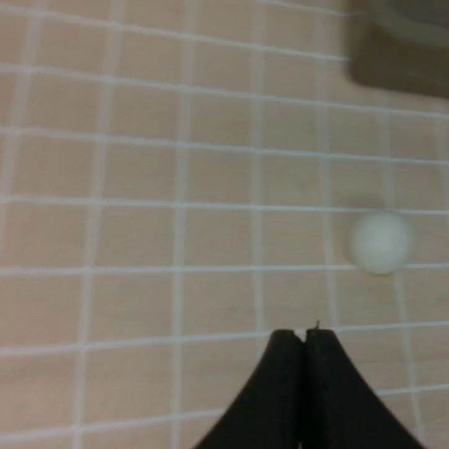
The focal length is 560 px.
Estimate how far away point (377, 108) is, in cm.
41.3
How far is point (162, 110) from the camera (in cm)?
35.8
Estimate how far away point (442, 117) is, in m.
0.430
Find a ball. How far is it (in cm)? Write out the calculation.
Position in the image: (380, 239)
Opposite edges: (350, 240), (412, 245)
Apparent size = sqrt((412 - 350)^2 + (245 - 240)^2) = 62 px
Actual size: about 4.3 cm
Distance = focal length * actual size / apparent size = 560 * 4.3 / 62 = 38.8 cm
